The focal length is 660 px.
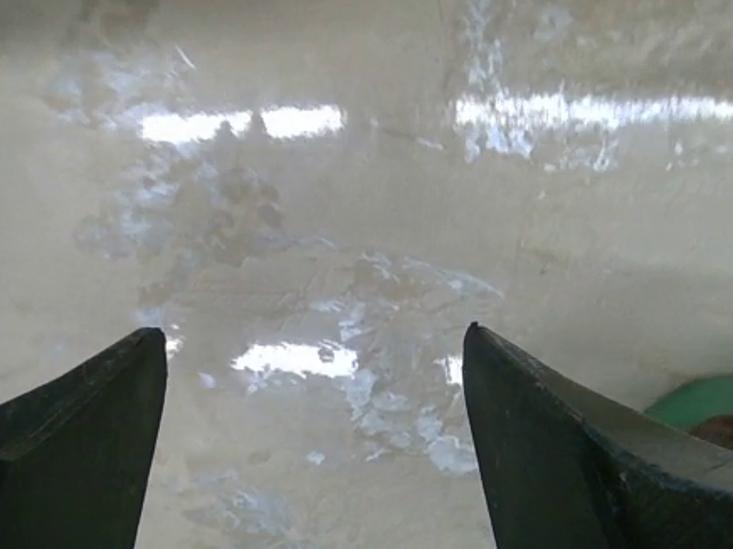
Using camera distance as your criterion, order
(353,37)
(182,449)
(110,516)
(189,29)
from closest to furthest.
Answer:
1. (110,516)
2. (353,37)
3. (189,29)
4. (182,449)

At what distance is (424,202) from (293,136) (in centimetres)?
7.2

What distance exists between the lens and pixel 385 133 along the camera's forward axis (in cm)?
30.8

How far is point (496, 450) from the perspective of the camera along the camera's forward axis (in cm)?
12.4

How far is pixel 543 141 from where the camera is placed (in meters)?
0.29

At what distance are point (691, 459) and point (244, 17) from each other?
0.30m

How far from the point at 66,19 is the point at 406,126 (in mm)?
198

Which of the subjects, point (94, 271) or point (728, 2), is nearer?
point (728, 2)

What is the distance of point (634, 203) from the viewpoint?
286mm

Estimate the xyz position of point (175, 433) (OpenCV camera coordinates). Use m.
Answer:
(-0.104, 0.087, 0.356)

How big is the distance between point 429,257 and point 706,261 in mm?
115

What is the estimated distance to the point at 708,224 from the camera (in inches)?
11.00

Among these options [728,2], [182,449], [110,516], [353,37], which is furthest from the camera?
[182,449]

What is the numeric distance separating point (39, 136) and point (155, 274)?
0.346 ft

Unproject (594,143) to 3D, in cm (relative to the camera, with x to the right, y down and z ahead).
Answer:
(9.6, -5.6, 28.7)

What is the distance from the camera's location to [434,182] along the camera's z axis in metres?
0.30

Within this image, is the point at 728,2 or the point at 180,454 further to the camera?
the point at 180,454

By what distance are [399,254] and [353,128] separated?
6.3 centimetres

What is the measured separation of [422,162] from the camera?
12.03 inches

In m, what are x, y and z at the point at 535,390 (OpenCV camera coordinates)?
(0.026, 0.018, 0.105)

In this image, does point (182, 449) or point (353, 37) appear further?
point (182, 449)

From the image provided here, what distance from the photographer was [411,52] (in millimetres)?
301

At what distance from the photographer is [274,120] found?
1.053 feet
